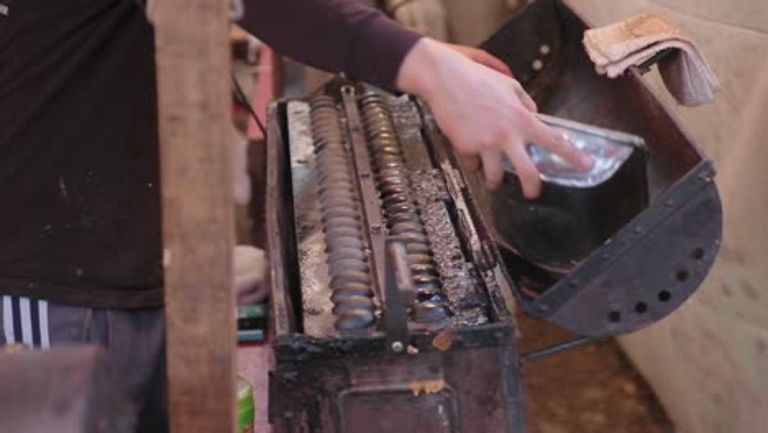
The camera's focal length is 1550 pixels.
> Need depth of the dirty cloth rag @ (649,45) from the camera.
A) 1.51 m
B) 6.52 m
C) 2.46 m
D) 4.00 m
A
